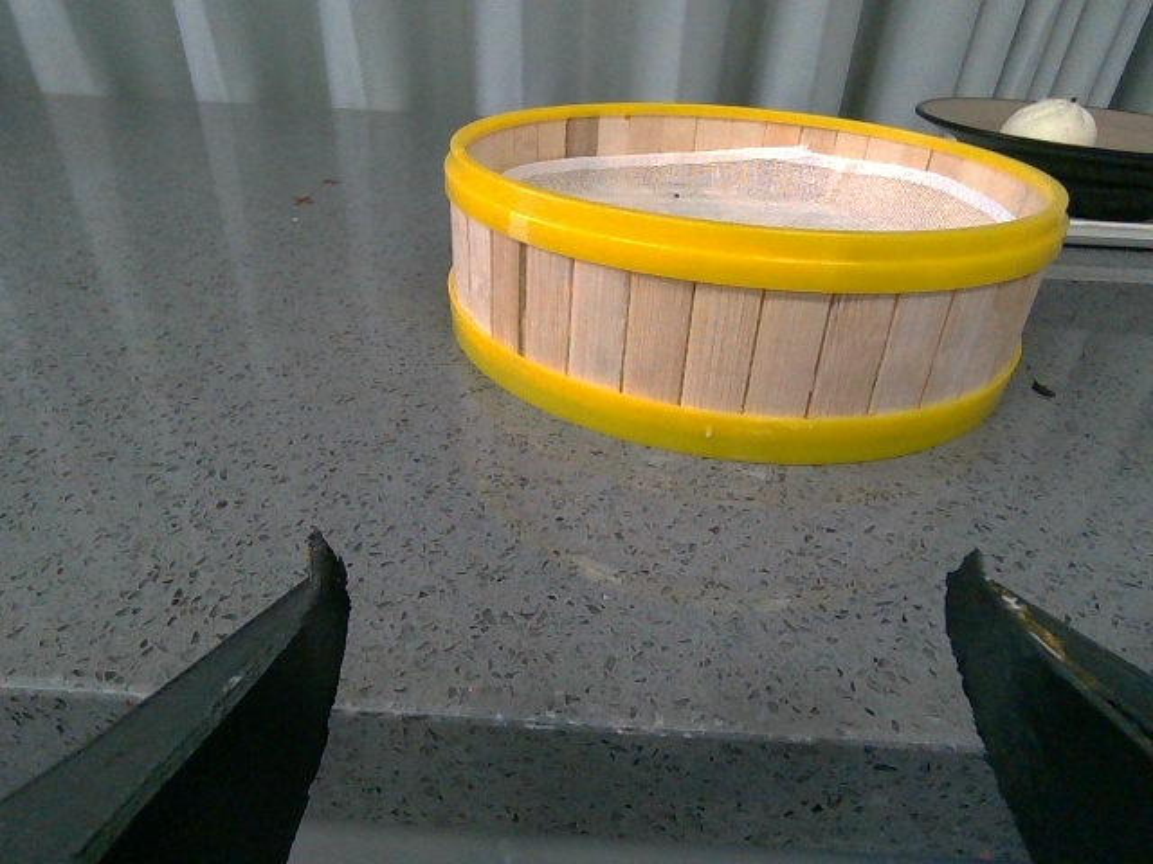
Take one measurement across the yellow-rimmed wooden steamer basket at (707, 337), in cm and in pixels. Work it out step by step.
Actual size ≈ 18.3 cm
Edge pixels: (452, 251), (1025, 315)
Size in pixels = sqrt((1025 - 452)^2 + (315 - 251)^2) = 577 px
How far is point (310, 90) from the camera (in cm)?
73.3
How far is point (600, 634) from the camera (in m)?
0.155
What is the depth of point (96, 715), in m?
0.140
